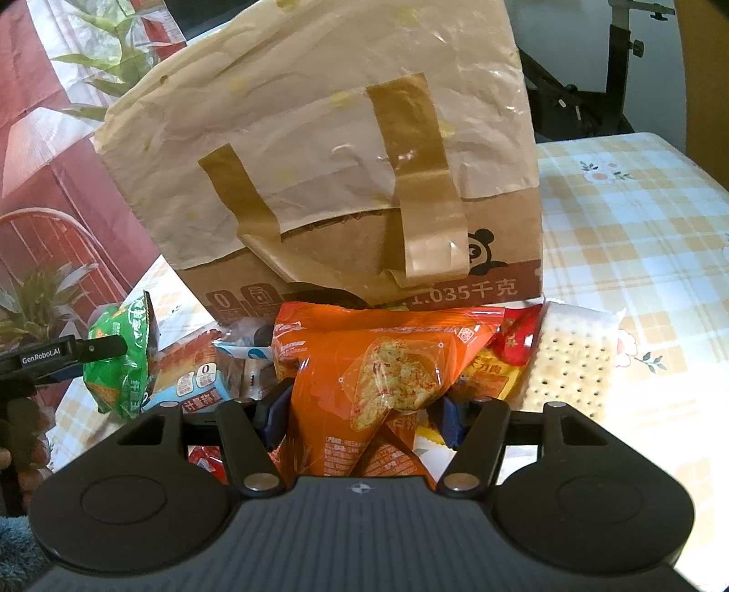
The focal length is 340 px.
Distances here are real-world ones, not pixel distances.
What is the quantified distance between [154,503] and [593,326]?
20.7cm

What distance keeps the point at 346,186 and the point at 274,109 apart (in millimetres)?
58

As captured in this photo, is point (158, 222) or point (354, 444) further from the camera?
point (158, 222)

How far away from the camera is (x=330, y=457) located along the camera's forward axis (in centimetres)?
10.3

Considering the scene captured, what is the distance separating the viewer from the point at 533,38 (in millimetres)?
919

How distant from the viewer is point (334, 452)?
103 mm

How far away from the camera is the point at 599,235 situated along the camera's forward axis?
22.9cm

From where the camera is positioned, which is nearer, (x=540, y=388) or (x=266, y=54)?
(x=266, y=54)

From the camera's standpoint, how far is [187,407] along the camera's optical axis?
0.210 meters

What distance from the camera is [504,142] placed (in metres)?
0.142

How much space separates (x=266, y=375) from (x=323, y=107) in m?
0.186

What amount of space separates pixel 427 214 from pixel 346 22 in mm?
98

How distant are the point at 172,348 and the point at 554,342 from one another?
29.0 centimetres

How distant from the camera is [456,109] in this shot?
0.136 m

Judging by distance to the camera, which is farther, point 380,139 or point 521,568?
point 380,139

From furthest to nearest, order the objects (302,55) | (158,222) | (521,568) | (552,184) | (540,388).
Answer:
(552,184) > (158,222) > (540,388) > (302,55) > (521,568)

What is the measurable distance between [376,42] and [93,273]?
0.642 m

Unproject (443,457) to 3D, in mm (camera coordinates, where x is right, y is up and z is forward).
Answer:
(44, -84, 165)

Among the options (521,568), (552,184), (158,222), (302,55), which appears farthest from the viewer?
(552,184)

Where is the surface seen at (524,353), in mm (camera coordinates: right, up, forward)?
(94, -30, 178)

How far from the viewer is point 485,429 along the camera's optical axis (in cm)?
7.5

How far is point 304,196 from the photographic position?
0.618ft

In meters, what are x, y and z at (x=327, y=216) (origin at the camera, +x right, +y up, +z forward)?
(-0.019, 0.050, 0.195)
